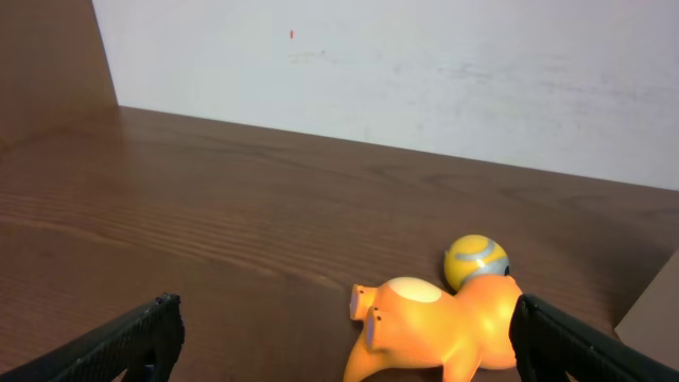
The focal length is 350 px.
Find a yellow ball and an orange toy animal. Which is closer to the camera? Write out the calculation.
Yellow ball: pixel (477, 258), depth ≈ 29.9 cm
Orange toy animal: pixel (430, 329), depth ≈ 22.0 cm
Depths: 22.0 < 29.9
Closer: orange toy animal
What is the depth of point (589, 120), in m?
0.533
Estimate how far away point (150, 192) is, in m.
0.429
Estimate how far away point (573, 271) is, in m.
0.377
